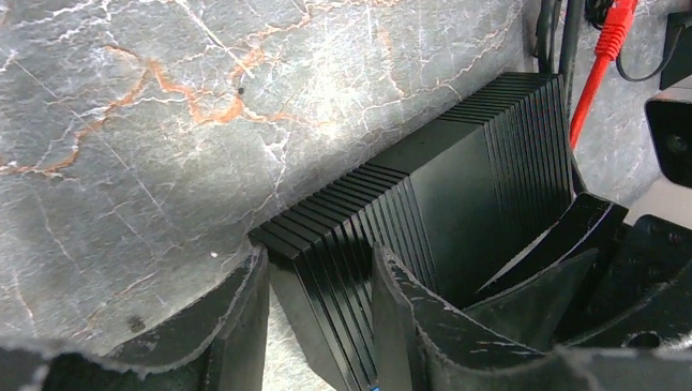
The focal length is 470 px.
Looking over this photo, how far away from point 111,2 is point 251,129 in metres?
0.051

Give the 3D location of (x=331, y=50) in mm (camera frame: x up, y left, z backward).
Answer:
(49, 5, -157)

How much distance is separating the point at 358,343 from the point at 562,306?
0.310 ft

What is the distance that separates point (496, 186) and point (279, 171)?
0.085 meters

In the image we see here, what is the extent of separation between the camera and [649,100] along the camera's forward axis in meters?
0.191

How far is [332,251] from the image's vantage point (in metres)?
0.142

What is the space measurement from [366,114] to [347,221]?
0.048m

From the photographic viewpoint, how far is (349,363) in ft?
0.499

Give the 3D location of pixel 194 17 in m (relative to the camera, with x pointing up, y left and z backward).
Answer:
(0.050, 0.043, -0.128)

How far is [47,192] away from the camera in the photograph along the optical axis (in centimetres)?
11.5

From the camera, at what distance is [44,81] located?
0.110 m

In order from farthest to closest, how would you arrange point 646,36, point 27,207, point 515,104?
point 646,36 > point 515,104 > point 27,207

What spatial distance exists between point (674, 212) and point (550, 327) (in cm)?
7.0

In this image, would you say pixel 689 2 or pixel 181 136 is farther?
pixel 689 2

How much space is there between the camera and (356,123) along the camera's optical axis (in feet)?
0.556

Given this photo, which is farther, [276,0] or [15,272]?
[276,0]

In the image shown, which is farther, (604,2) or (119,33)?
(604,2)

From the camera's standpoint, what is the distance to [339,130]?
6.53 inches

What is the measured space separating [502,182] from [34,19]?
0.160 metres

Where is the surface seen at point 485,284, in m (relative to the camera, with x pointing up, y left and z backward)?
(-0.037, -0.057, -0.194)

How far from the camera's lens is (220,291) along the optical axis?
0.104m

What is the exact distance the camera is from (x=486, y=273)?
0.188 meters

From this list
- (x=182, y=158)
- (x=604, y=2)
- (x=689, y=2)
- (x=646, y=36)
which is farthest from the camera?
(x=689, y=2)
